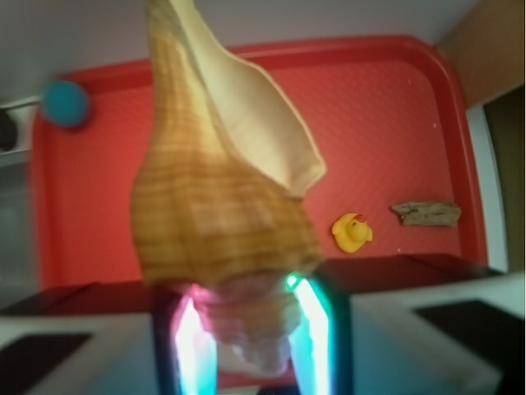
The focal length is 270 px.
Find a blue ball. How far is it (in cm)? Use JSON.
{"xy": [66, 102], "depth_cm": 22.1}
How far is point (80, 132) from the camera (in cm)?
24.4
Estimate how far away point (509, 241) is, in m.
0.25
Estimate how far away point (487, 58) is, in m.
0.20
